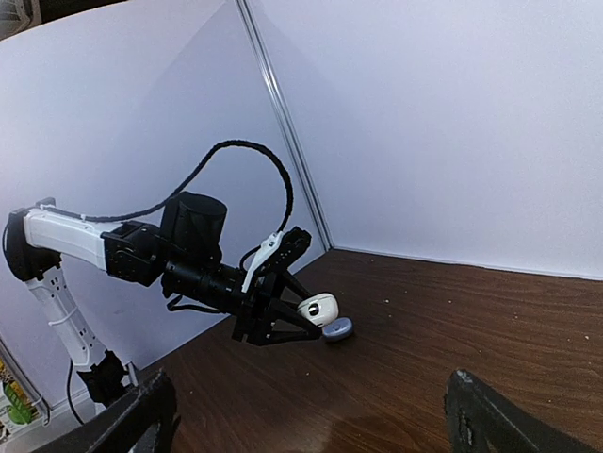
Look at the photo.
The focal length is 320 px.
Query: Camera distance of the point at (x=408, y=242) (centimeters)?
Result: 81.7 cm
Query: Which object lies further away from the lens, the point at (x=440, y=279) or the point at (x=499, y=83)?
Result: The point at (x=440, y=279)
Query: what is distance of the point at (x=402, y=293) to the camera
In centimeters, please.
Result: 66.2 cm
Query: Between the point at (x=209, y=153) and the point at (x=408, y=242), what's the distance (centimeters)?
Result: 57.5 cm
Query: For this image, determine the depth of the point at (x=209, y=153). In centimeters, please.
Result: 80.4 cm
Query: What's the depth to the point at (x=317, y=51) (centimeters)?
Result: 77.5 cm
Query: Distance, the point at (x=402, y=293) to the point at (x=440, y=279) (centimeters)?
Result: 9.2 cm
